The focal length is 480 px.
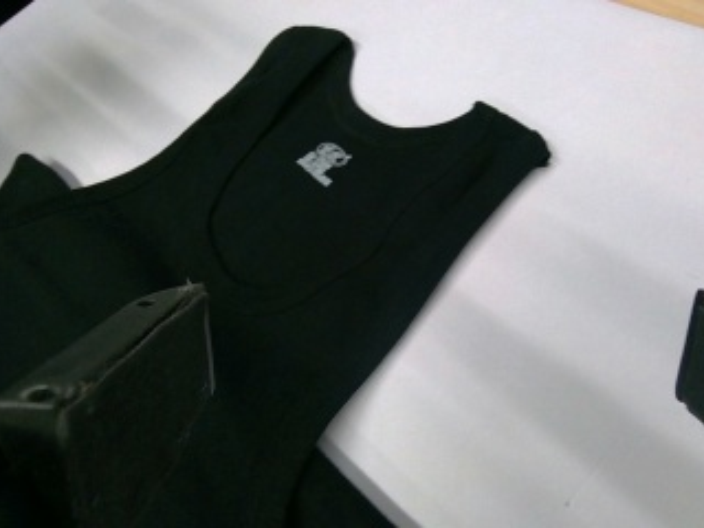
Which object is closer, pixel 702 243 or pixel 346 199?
pixel 702 243

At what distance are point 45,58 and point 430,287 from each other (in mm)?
408

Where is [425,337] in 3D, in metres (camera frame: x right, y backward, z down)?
(0.034, -0.216, 0.034)

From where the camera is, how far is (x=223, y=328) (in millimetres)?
246

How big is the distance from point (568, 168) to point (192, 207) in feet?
0.696

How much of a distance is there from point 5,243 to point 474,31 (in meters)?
0.332

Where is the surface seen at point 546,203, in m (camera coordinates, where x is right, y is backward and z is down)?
(0.095, -0.226, -0.030)

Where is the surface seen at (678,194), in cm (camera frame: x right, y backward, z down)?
(15.1, -20.7, -3.2)

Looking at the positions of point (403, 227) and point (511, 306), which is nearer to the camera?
point (511, 306)

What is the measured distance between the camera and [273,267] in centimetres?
25.5

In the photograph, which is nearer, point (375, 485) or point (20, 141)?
point (375, 485)

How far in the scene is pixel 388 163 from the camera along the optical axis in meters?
0.261

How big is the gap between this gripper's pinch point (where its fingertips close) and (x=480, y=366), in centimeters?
10.4

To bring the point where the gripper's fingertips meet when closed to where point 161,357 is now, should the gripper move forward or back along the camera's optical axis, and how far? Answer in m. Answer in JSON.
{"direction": "back", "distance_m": 0.037}

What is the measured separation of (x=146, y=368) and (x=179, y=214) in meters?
0.238

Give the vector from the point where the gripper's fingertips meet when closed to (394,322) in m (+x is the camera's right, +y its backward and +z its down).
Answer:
(0.001, -0.108, 0.018)

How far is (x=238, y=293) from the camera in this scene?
0.830 ft

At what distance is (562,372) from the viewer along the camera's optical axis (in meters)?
0.190

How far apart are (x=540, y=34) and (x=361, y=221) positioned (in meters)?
0.159

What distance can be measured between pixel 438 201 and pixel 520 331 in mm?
77

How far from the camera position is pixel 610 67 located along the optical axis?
25.0 centimetres

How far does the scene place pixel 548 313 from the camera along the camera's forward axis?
0.202 metres

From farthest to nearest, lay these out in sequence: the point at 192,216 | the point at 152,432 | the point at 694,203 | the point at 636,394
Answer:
the point at 192,216 → the point at 694,203 → the point at 636,394 → the point at 152,432

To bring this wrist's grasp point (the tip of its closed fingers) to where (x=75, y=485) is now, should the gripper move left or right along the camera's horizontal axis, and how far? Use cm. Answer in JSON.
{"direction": "left", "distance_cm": 5.1}

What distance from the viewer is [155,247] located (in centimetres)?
28.7

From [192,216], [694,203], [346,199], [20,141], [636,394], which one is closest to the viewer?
[636,394]

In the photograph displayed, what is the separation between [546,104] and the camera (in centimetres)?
25.1
